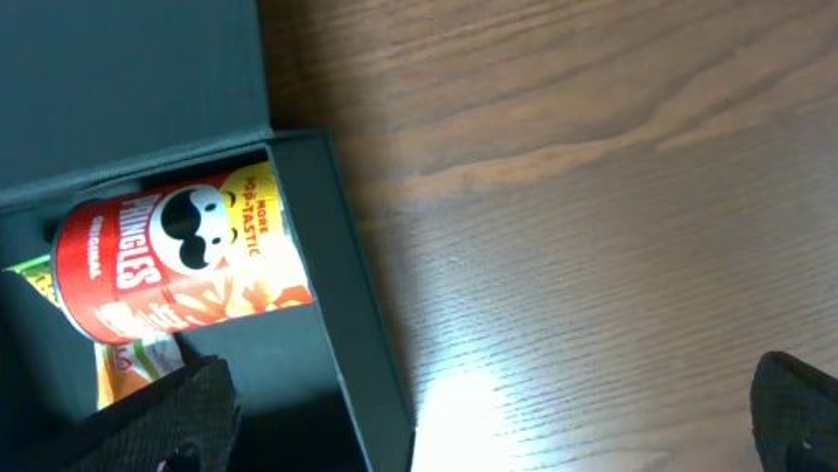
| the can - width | 0.06m |
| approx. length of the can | 0.10m |
